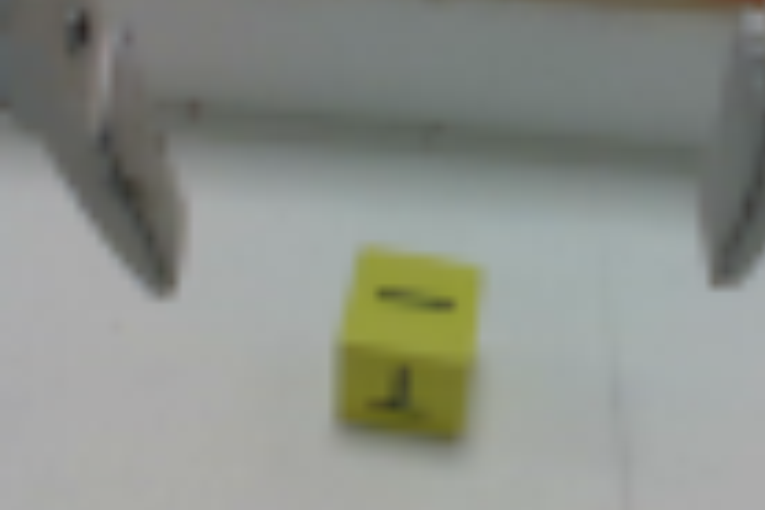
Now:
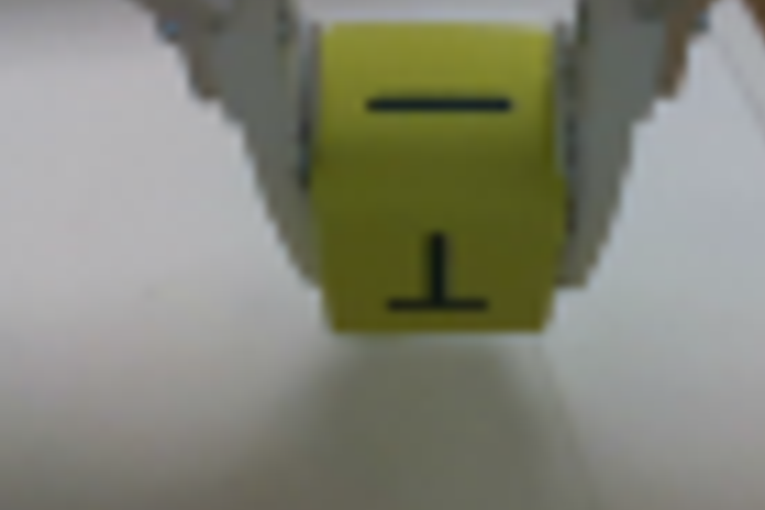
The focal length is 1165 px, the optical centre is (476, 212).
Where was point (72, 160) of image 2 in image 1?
[330, 260]
